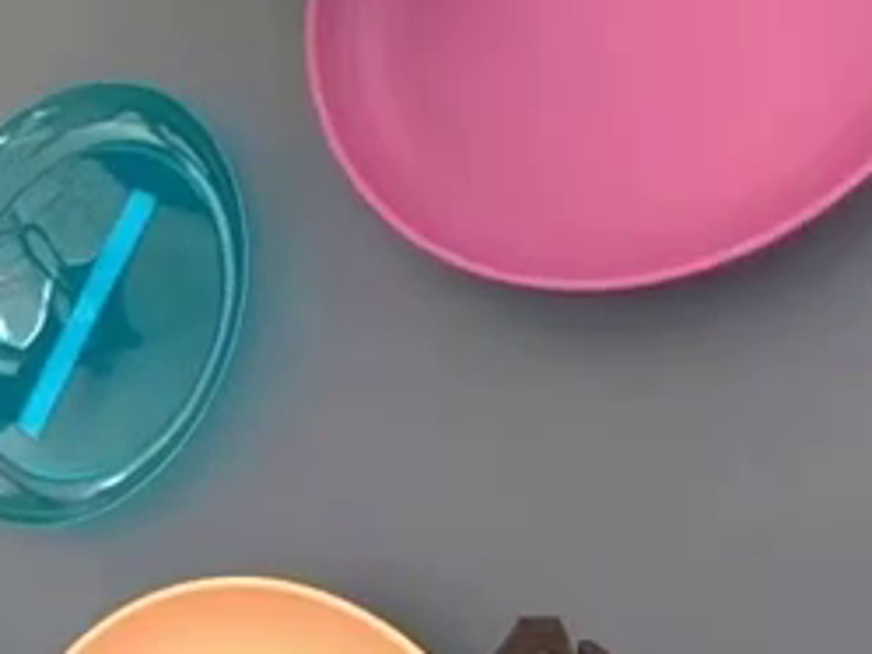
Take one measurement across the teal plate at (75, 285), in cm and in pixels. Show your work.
Real size ≈ 15.6 cm
Opposite edges: (73, 89), (73, 519)
Size in the image = 519 − 89 = 430 px
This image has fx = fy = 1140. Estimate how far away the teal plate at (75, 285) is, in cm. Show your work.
Distance from the camera = focal length × real size ÷ size in the image = 1140 × 15.6 ÷ 430 = 41.4 cm
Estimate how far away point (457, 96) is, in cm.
33.8
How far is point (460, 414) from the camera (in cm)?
33.0
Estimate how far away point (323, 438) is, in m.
0.348
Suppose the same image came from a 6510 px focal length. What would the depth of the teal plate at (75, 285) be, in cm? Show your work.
Distance from the camera = focal length × real size ÷ size in the image = 6510 × 15.6 ÷ 430 = 236.2 cm
